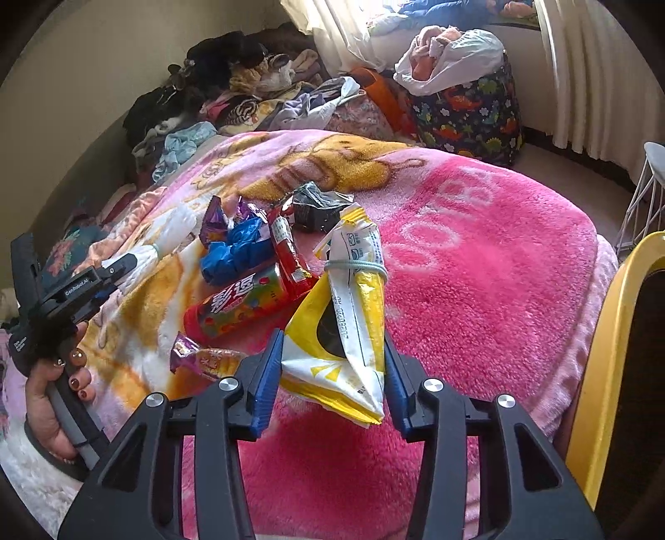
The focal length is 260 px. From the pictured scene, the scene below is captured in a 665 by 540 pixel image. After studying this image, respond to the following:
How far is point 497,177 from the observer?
182 millimetres

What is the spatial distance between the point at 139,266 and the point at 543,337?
35.9 centimetres

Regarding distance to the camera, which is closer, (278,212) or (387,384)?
(387,384)

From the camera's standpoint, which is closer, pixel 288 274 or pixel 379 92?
pixel 288 274

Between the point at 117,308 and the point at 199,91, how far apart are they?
1.485 meters

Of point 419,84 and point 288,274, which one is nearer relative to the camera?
point 288,274

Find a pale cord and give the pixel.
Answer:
(355, 266)

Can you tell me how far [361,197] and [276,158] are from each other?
189 millimetres

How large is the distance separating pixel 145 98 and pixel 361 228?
198.5 centimetres

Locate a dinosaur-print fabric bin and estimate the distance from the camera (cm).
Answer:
(470, 112), 70.7 cm

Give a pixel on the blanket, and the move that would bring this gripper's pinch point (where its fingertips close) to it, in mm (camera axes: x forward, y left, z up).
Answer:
[499,291], offset (0, -100, 25)

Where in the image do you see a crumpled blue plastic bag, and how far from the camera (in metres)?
(233,249), 0.201 metres

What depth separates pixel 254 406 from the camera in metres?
0.071

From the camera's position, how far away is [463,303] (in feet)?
0.441

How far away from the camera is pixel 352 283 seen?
11.8cm

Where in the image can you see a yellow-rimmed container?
(603, 353)

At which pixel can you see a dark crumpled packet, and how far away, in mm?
(316, 204), 221 mm

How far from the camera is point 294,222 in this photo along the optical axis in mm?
224

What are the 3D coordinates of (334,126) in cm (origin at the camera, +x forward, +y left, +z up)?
(108.4, -1.8, 70.4)

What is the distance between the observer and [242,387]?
0.252 ft

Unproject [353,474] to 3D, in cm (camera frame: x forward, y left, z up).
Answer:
(9.7, -1.1, -9.9)

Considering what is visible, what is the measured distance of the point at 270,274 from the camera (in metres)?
0.173

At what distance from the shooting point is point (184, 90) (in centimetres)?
109.1
